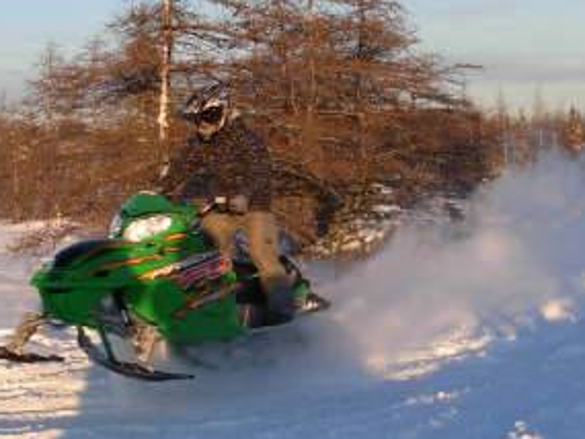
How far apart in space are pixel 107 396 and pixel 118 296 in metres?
0.75

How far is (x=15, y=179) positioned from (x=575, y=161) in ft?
38.8

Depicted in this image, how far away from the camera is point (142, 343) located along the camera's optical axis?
6.60 metres

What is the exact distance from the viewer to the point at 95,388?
6747 mm

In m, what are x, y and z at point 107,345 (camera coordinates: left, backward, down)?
(1.23, -6.16, 0.84)

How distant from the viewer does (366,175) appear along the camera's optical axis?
1523 centimetres

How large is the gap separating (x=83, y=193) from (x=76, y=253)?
5.79 m

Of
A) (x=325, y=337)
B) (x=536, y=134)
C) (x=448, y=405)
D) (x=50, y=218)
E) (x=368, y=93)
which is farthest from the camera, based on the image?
(x=536, y=134)

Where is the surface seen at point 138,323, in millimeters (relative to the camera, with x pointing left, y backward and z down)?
(1082, -6492, 728)

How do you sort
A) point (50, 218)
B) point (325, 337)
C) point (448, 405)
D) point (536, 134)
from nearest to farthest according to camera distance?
point (448, 405) → point (325, 337) → point (50, 218) → point (536, 134)

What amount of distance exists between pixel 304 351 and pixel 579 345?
225cm

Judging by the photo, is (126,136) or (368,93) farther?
(368,93)

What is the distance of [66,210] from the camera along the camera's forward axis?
11868mm

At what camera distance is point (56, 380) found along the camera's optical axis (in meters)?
7.02

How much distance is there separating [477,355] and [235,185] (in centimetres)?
239

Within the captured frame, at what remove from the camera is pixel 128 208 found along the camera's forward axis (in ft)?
21.5

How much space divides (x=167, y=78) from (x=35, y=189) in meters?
2.29

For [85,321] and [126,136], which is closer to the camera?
[85,321]

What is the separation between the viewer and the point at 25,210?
12096mm

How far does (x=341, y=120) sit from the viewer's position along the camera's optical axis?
15687mm

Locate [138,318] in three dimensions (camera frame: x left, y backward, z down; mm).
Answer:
(1075, -6451, 694)

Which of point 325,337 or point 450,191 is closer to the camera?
point 325,337

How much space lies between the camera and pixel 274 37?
14.2m
